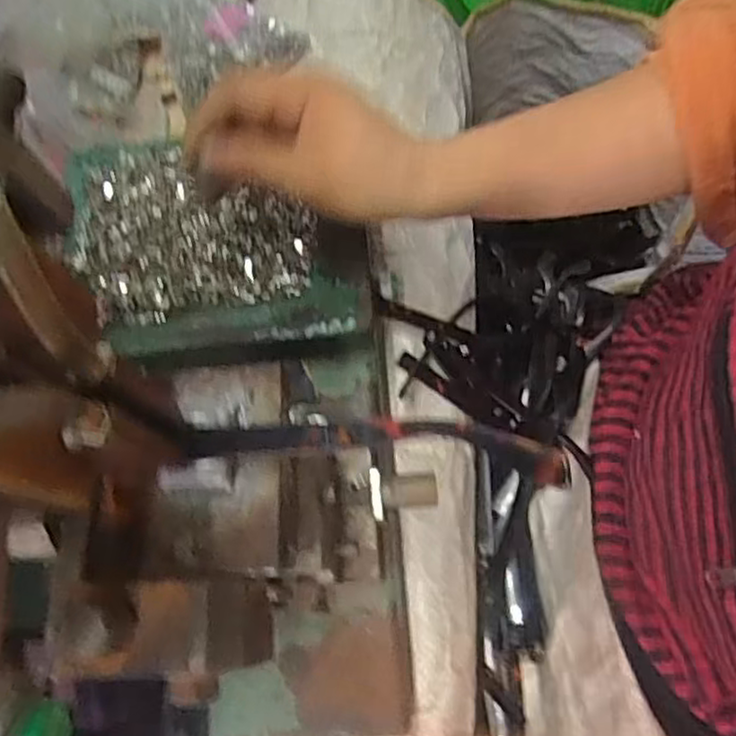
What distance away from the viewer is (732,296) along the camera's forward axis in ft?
1.059

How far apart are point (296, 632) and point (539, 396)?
26.1 centimetres

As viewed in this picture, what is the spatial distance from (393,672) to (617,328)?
1.160ft

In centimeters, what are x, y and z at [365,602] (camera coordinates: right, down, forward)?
(-0.1, 13.4, 39.2)

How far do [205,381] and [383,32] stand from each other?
621 mm

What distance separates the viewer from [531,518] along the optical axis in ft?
1.777

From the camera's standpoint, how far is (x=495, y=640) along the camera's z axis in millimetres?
531

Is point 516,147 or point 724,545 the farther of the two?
point 516,147

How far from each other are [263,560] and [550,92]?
74.7 cm

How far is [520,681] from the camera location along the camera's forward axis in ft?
1.709

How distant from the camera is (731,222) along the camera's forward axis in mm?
439

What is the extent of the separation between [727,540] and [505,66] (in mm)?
600

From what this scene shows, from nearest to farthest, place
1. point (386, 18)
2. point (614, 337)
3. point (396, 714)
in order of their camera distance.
1. point (396, 714)
2. point (614, 337)
3. point (386, 18)

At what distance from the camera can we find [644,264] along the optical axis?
82.2 cm

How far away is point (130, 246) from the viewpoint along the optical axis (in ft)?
1.526

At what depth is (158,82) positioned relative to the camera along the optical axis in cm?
68.9

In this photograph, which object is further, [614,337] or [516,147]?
[614,337]

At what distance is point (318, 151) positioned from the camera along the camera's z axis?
0.379 metres

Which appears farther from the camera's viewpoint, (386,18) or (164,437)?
(386,18)

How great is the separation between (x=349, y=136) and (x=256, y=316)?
129mm

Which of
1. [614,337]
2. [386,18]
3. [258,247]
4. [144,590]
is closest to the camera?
[144,590]

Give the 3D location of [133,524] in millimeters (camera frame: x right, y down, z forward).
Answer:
(-90, 60, 262)

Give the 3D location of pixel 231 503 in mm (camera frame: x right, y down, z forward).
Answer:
(-52, 51, 258)
